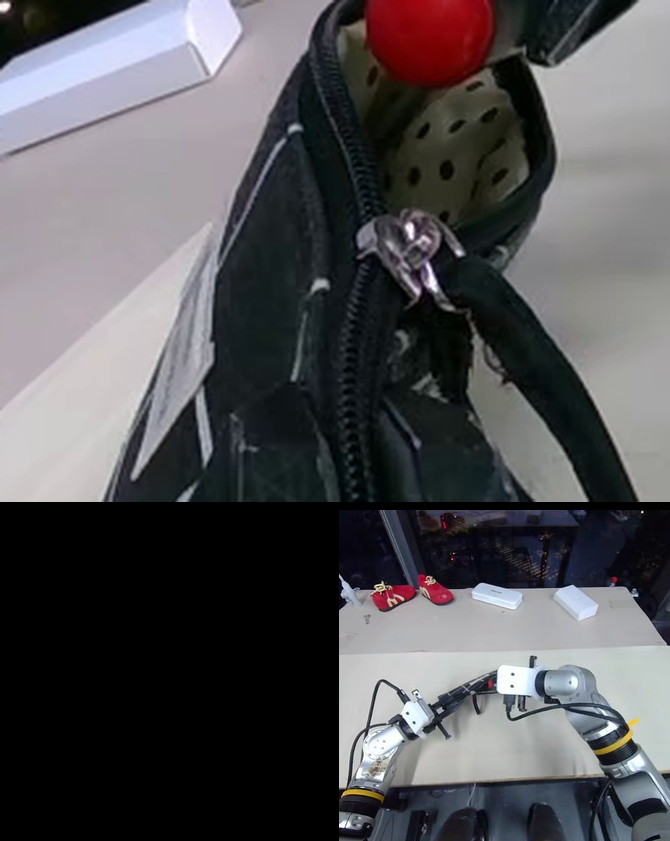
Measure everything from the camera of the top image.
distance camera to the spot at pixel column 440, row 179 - 6.5 inches
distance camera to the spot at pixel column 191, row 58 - 23.9 inches
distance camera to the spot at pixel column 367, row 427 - 3.3 inches
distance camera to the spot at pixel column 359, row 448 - 3.2 inches
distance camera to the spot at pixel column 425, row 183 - 6.4 inches
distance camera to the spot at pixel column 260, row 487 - 2.8 inches
